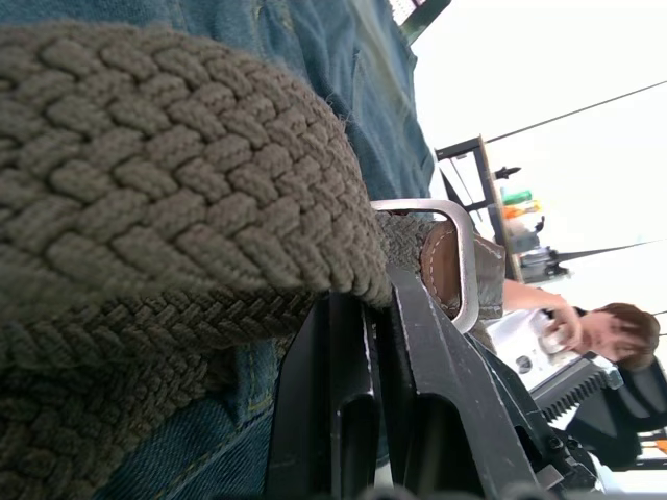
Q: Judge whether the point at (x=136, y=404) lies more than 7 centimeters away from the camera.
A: yes
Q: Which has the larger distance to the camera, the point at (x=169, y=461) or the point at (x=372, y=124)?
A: point at (x=372, y=124)
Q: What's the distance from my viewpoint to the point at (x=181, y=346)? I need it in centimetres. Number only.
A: 9.2
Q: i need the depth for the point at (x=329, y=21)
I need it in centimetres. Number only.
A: 26.0
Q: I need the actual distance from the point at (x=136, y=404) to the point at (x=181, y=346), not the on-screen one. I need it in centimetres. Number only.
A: 1.7
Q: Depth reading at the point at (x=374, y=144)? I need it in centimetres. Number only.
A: 29.1
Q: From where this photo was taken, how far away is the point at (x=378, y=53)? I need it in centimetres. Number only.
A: 41.3
